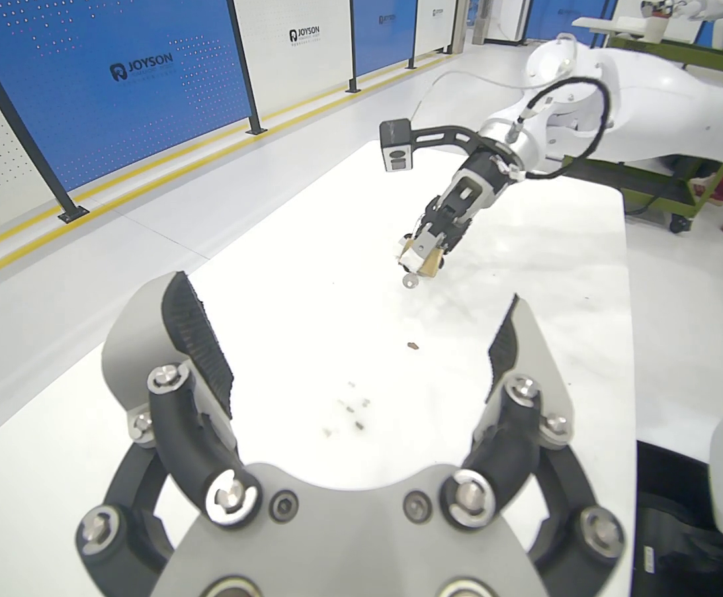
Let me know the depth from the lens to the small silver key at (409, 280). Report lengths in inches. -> approximately 14.3in
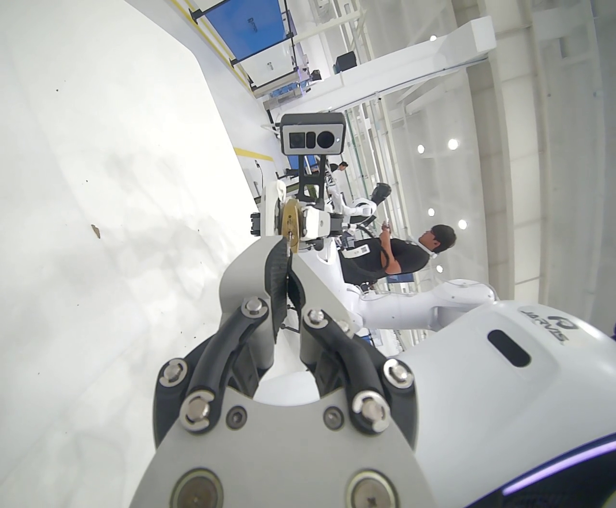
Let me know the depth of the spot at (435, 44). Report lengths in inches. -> approximately 122.5in
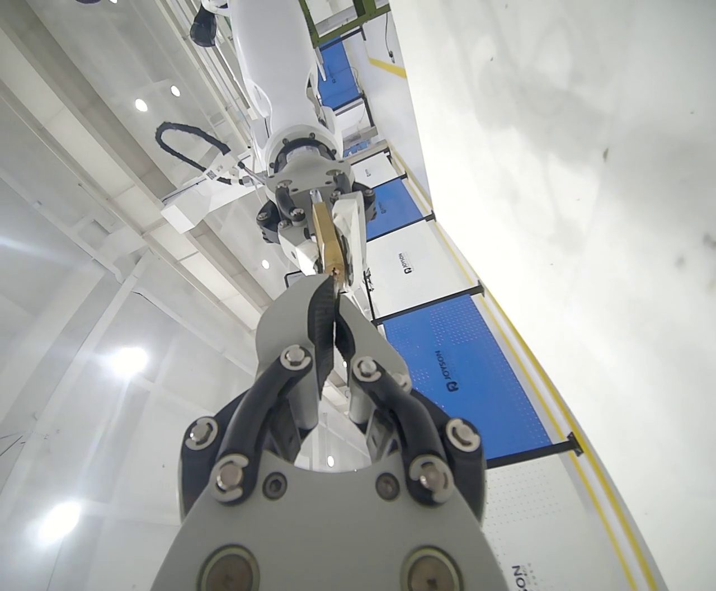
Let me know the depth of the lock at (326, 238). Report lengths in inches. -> approximately 5.5in
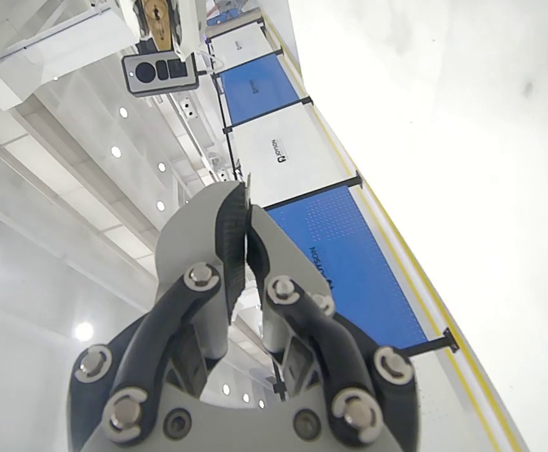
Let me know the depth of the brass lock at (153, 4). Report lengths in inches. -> approximately 5.4in
